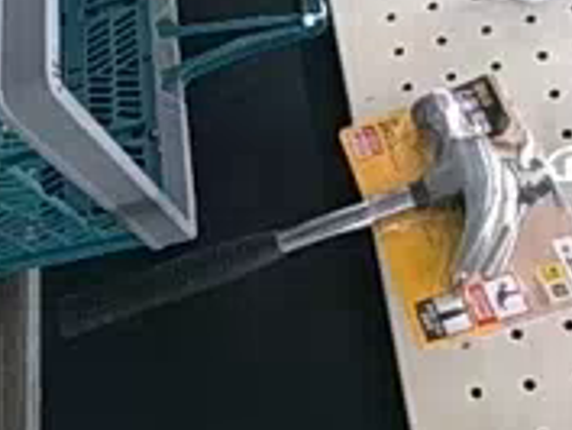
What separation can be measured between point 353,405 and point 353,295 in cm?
7.8

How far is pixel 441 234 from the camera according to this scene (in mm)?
382

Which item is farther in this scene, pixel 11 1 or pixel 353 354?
pixel 353 354

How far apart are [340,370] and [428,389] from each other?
70 mm

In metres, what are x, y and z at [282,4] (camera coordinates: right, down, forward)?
(-0.004, -0.177, 0.598)

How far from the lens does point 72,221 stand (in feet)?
1.599

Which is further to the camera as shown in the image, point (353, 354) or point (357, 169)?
point (353, 354)

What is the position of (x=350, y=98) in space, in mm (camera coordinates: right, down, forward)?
(46, -85, 520)

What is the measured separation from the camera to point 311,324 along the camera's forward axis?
517 millimetres

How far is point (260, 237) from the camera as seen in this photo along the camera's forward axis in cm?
40.2

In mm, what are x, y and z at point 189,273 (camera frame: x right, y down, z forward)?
(-58, 34, 409)

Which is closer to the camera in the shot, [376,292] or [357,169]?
[357,169]

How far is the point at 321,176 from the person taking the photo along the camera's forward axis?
1.773 feet

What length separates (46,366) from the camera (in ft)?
1.869

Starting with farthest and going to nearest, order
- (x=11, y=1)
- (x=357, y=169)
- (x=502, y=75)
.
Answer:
(x=502, y=75), (x=357, y=169), (x=11, y=1)

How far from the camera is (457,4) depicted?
20.65 inches

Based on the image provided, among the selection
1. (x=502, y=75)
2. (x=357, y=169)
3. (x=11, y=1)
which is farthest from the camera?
(x=502, y=75)

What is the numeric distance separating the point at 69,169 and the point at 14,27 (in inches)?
3.56

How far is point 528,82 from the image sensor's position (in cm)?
49.1

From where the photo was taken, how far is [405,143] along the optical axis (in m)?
0.399

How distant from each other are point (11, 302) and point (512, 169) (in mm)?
402

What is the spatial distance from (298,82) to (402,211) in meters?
0.217

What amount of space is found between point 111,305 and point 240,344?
130 millimetres
